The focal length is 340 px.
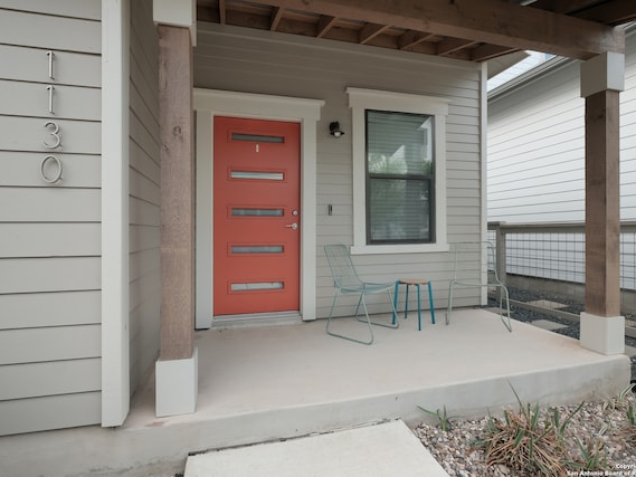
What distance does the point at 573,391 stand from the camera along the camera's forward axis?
219 centimetres

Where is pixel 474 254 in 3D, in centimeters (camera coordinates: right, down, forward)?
(167, 17, 374)

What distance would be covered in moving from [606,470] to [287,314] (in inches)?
88.0

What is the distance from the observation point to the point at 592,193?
2440 mm

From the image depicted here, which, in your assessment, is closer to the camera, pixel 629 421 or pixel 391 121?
pixel 629 421

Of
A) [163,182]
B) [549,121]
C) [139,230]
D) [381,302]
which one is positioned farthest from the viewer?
[549,121]

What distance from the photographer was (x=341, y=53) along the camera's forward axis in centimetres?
325

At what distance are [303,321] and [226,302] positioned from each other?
0.71 meters

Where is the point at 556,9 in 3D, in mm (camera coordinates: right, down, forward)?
(1608, -1552, 2386)

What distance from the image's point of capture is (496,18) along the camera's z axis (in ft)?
7.16

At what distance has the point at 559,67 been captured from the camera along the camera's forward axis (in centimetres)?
501

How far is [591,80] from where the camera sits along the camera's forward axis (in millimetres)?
2444

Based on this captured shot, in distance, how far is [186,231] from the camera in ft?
5.09

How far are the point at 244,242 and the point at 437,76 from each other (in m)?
2.62

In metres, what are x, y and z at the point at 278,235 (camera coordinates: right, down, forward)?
(-0.36, -0.03, 3.12)

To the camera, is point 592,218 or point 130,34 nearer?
point 130,34

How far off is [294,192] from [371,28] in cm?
161

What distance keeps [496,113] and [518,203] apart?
1.74 metres

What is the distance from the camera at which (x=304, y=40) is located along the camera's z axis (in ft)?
10.2

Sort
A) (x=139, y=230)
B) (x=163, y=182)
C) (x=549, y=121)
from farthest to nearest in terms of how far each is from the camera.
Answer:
(x=549, y=121)
(x=139, y=230)
(x=163, y=182)

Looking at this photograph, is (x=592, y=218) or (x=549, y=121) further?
(x=549, y=121)

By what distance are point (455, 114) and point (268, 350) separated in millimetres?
3054

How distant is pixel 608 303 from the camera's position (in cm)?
237
